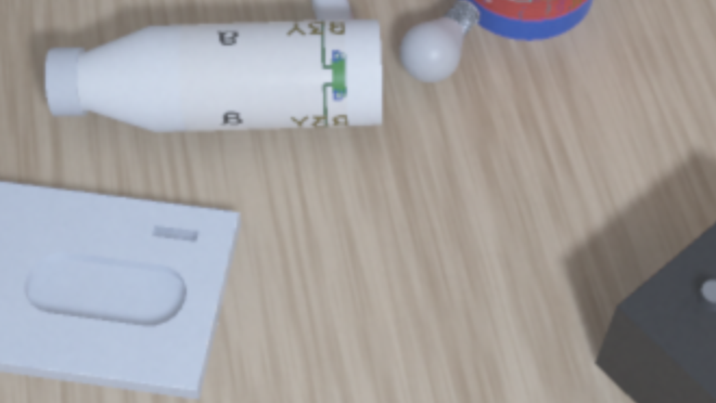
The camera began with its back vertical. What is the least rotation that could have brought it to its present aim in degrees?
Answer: 59
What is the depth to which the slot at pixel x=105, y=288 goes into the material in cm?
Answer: 0.7
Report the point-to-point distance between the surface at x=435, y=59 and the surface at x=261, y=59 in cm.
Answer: 8.0
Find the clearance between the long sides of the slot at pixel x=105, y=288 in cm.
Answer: 2.8
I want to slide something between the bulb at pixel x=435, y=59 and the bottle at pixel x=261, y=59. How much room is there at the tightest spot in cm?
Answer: 1.0
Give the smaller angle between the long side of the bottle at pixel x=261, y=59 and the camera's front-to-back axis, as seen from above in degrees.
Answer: 89
